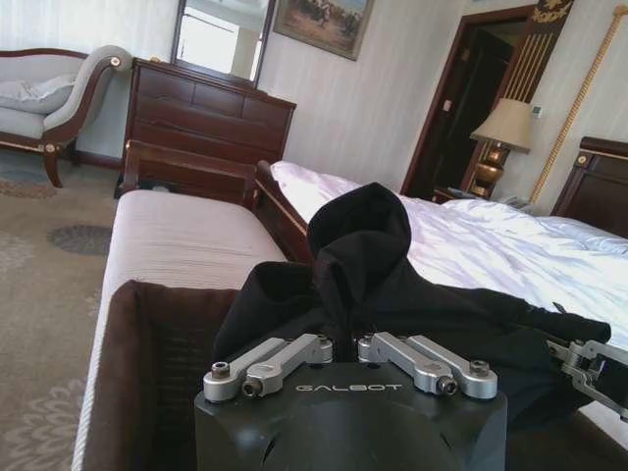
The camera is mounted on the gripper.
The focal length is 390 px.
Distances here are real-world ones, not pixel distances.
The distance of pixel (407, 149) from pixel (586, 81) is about 1.74 metres.
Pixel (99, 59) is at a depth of 2.23 metres.
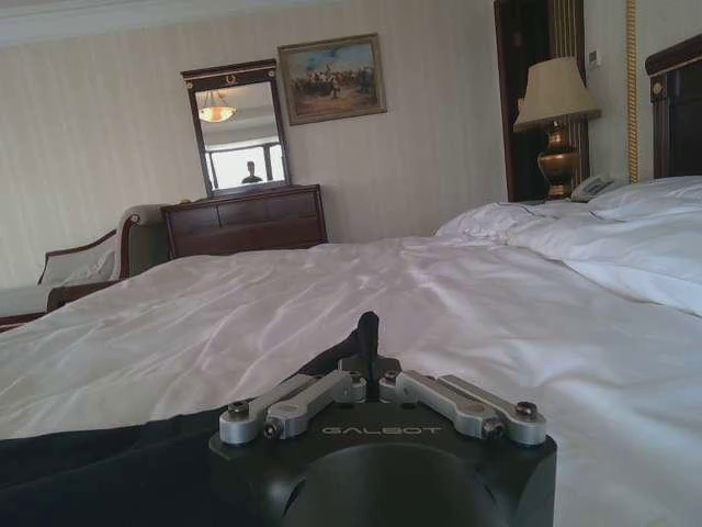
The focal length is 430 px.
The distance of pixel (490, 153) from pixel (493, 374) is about 3.50 metres.
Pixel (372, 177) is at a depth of 3.61 metres.
